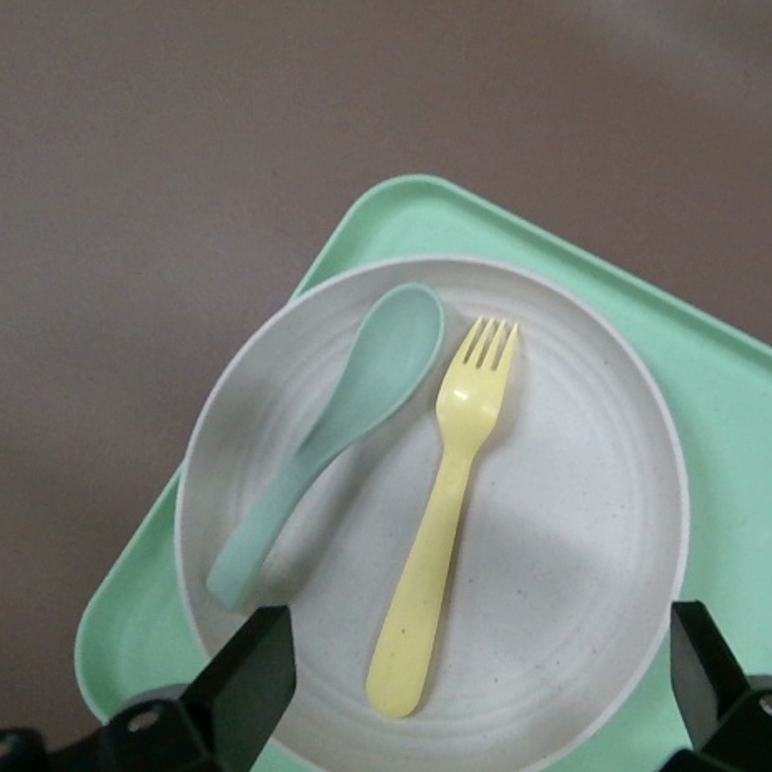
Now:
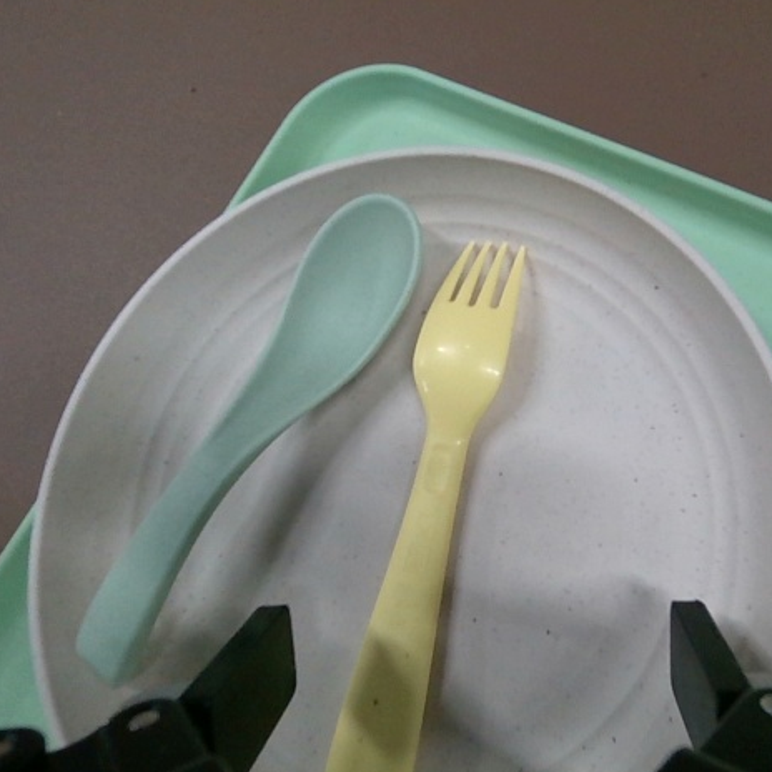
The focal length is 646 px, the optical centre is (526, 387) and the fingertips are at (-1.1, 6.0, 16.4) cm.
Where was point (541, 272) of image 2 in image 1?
[528, 342]
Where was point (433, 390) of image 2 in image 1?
[448, 422]
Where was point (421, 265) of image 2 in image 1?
[445, 333]
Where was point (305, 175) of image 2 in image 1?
[365, 268]
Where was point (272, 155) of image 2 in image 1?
[337, 239]
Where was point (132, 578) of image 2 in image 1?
[246, 540]
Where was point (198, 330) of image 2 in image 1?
[283, 368]
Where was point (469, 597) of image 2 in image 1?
[467, 566]
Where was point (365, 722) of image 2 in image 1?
[396, 642]
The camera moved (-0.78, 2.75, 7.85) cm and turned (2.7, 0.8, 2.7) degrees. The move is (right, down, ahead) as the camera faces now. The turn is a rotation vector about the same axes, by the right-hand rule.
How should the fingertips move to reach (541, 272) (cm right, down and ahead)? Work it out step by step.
In image 1: (528, 342)
Lens distortion: small
Corrected for the turn = (528, 342) rotated by (-2.7, -0.8, -2.7) degrees = (518, 373)
Disparity in y = 373 - 272 = 101 px
Pixels from centre = 373 - 387 = -14 px
Depth = (focal length · move down - pixels from centre · move ahead) / disparity = (646 · 2.75 - (-14) · 7.85) / 101 = (1776.5 - (-109.9)) / 101 = 1886.4 / 101 = 18.7 cm
Right of the camera = (x - centre x) · depth / focal length = (541 - 526) · 18.7 / 646 = 0.4 cm
Down from the camera = (y - centre y) · depth / focal length = (272 - 387) · 18.7 / 646 = -3.3 cm
From the fingertips = (right, down, depth) - fingertips = (0.4, -3.3, 18.7) - (-1.1, 6.0, 16.4) = (1.5, -9.3, 2.3) cm
Between the fingers? no
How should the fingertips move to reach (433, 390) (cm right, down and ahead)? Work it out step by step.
In image 1: (448, 422)
Lens distortion: small
Corrected for the turn = (448, 422) rotated by (-2.7, -0.8, -2.7) degrees = (441, 457)
Disparity in y = 457 - 390 = 67 px
Pixels from centre = 457 - 387 = 70 px
Depth = (focal length · move down - pixels from centre · move ahead) / disparity = (646 · 2.75 - 70 · 7.85) / 67 = (1776.5 - 549.5) / 67 = 1227 / 67 = 18.3 cm
Right of the camera = (x - centre x) · depth / focal length = (433 - 526) · 18.3 / 646 = -2.6 cm
Down from the camera = (y - centre y) · depth / focal length = (390 - 387) · 18.3 / 646 = 0.1 cm
From the fingertips = (right, down, depth) - fingertips = (-2.6, 0.1, 18.3) - (-1.1, 6.0, 16.4) = (-1.5, -5.9, 1.9) cm
Between the fingers? no
